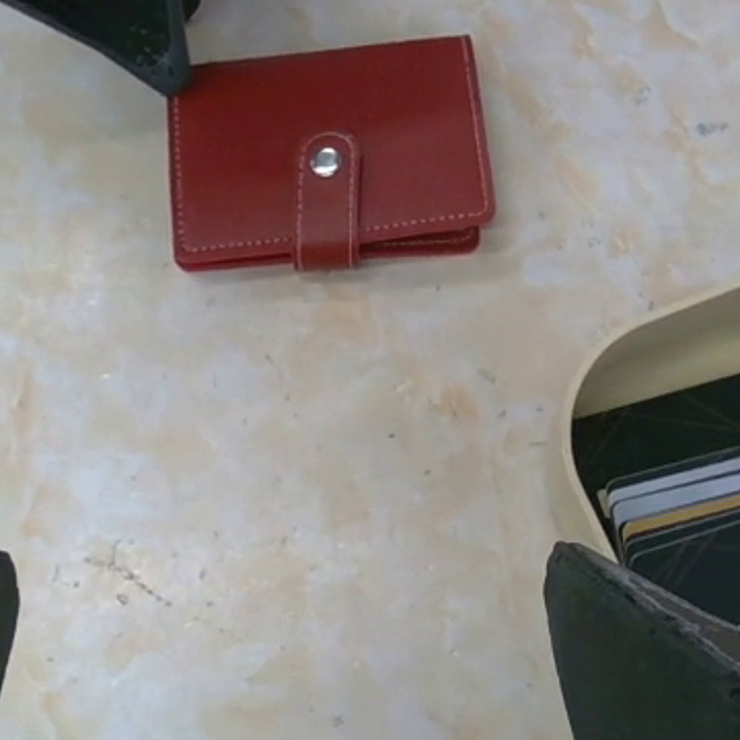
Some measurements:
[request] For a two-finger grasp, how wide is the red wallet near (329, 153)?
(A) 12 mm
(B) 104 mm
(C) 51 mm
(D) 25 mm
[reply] (B)
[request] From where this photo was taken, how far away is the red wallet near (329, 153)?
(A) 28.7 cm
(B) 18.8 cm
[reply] (A)
